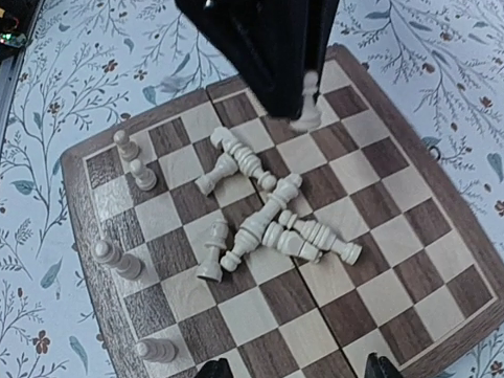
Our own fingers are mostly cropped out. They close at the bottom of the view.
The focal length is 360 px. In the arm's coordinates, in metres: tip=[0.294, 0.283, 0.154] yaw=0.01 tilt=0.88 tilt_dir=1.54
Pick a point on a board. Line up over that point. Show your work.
Board: at (295, 326)
Going straight down, the gripper lands at: (286, 362)
Offset right in the picture ~ 0.007 m
Offset up in the picture ~ 0.024 m
Picture right, in the arm's axes = (cos(yaw), sin(yaw)) = (cos(0.01), sin(0.01)) = (1.000, 0.010)
Picture up, in the arm's axes = (-sin(yaw), cos(yaw)) = (-0.010, 1.000)
Move = offset right * picture right + offset up * picture up = 0.007 * (1.000, 0.010) + 0.024 * (-0.010, 1.000) = (0.007, 0.024) m
Goal = tip + move = (0.294, 0.283) + (0.007, 0.024) = (0.301, 0.307) m
Distance to move = sqrt(0.007**2 + 0.024**2) = 0.025 m
Lined up to begin with (within 0.02 m)? 0.025 >= 0.02, so no
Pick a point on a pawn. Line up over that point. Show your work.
Pawn: at (146, 178)
Going straight down, the gripper lands at: (286, 362)
Offset right in the picture ~ -0.100 m
Offset up in the picture ~ 0.124 m
Picture right, in the arm's axes = (cos(yaw), sin(yaw)) = (cos(0.01), sin(0.01)) = (1.000, 0.010)
Picture up, in the arm's axes = (-sin(yaw), cos(yaw)) = (-0.010, 1.000)
Move = offset right * picture right + offset up * picture up = -0.100 * (1.000, 0.010) + 0.124 * (-0.010, 1.000) = (-0.101, 0.123) m
Goal = tip + move = (0.294, 0.283) + (-0.101, 0.123) = (0.193, 0.406) m
Distance to move = sqrt((-0.101)**2 + 0.123**2) = 0.159 m
Lined up to begin with (within 0.02 m)? 0.159 >= 0.02, so no
